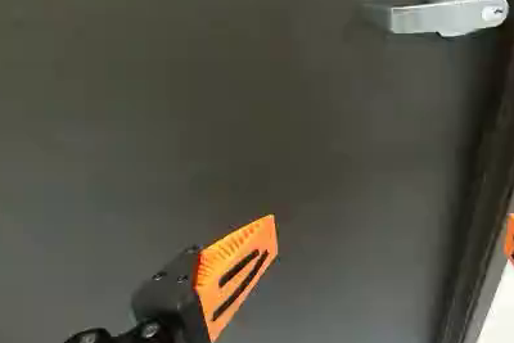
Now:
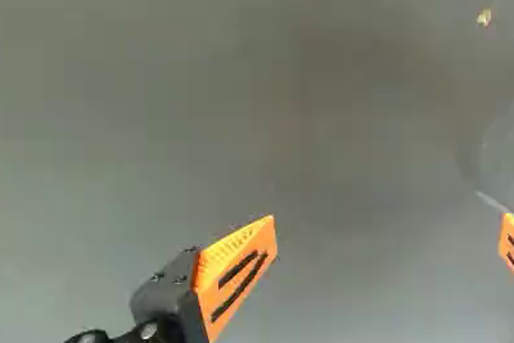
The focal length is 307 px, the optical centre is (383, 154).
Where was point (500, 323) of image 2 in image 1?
[415, 190]
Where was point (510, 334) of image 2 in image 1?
[423, 202]
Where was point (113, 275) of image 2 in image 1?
[147, 138]
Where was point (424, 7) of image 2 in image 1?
out of view
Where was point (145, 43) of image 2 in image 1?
out of view
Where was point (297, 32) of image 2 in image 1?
out of view
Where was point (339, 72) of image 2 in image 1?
out of view
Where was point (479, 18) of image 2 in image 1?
out of view
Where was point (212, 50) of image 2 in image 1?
out of view
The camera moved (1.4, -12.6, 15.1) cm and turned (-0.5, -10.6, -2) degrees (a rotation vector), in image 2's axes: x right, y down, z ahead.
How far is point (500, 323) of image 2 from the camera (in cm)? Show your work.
Match in image 1: (415, 190)
Lens distortion: small
Corrected for the turn = (415, 190) rotated by (0.5, 10.6, 2) degrees = (473, 191)
Parallax in y = 191 − 323 = -132 px
Pixels from centre = 191 − 154 = 37 px
Depth = (focal length × move down − pixels from centre × move ahead) ÷ parallax = (307 × (-12.6) − 37 × 15.1) ÷ (-132) = (-3868.2 − 558.7) ÷ (-132) = -4426.9 ÷ (-132) = 33.5 cm
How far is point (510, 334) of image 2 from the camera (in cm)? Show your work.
Match in image 1: (423, 202)
Lens distortion: small
Corrected for the turn = (423, 202) rotated by (0.5, 10.6, 2) degrees = (481, 204)
Parallax in y = 204 − 334 = -130 px
Pixels from centre = 204 − 154 = 50 px
Depth = (focal length × move down − pixels from centre × move ahead) ÷ parallax = (307 × (-12.6) − 50 × 15.1) ÷ (-130) = (-3868.2 − 755) ÷ (-130) = -4623.2 ÷ (-130) = 35.6 cm
